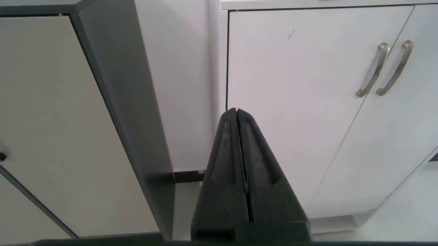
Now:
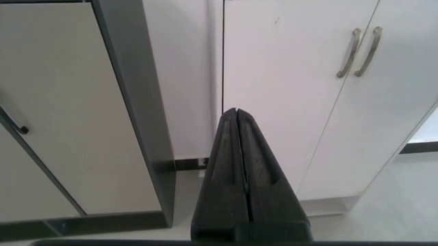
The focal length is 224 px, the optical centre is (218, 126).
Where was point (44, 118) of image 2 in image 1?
[23, 143]
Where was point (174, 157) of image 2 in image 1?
[173, 169]
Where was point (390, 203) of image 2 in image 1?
[402, 218]
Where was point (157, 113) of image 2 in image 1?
[153, 128]
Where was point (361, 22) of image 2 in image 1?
[388, 36]
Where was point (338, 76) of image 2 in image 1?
[358, 94]
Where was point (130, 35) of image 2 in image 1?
[120, 48]
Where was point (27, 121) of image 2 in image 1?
[5, 147]
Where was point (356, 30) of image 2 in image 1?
[383, 44]
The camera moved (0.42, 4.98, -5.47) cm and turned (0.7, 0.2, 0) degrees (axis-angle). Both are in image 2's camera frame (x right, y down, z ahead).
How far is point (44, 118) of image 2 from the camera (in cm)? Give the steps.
Same point in image 1: (23, 143)
Lens distortion: small
Corrected for the turn = (23, 143) rotated by (-0.7, -0.2, 0) degrees = (21, 146)
Disparity in y = 146 - 118 = 28 px
Pixels from centre = 146 - 126 = 20 px
Depth = (focal length × move down - pixels from centre × move ahead) / disparity = (224 × 4.98 - 20 × (-5.47)) / 28 = (1115.52 - (-109.4)) / 28 = 1224.92 / 28 = 43.7 cm
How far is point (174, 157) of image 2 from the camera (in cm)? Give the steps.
Same point in image 1: (173, 169)
Lens distortion: small
Corrected for the turn = (173, 169) rotated by (-0.7, -0.2, 0) degrees = (172, 172)
Disparity in y = 172 - 157 = 15 px
Pixels from centre = 172 - 126 = 46 px
Depth = (focal length × move down - pixels from centre × move ahead) / disparity = (224 × 4.98 - 46 × (-5.47)) / 15 = (1115.52 - (-251.62)) / 15 = 1367.14 / 15 = 91.1 cm
